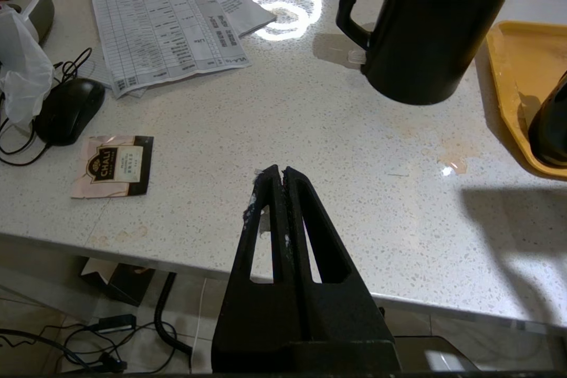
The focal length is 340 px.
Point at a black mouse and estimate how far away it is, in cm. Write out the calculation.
Position in the image: (75, 98)
Opposite edges: (44, 142), (89, 79)
Apparent size = √((89 - 44)² + (142 - 79)²) = 77 px
Real size ≈ 10.7 cm
Depth = focal length · real size / apparent size = 340 · 10.7 / 77 = 47.2 cm
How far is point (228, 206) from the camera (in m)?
0.39
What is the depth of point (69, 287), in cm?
102.6
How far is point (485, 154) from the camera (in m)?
0.42
